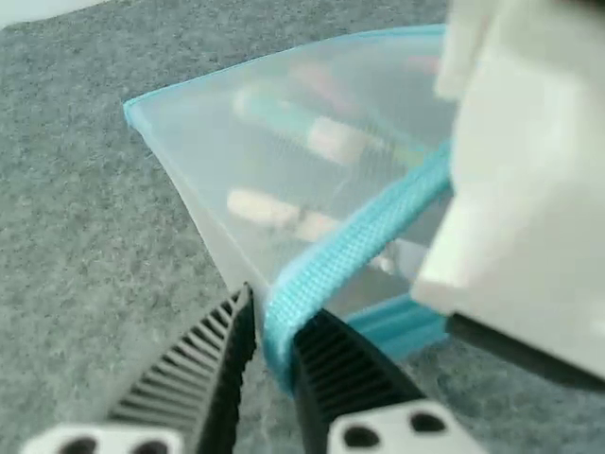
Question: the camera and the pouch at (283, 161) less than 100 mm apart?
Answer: no

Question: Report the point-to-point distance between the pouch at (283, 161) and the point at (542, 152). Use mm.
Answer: ~150 mm

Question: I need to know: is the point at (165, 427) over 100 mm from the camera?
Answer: no

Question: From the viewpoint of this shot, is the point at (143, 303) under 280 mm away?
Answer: yes

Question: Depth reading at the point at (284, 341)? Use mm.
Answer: ~103 mm

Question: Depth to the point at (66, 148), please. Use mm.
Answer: ~244 mm

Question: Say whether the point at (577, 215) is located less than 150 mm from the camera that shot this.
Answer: yes

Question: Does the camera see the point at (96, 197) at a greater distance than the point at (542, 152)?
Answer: yes

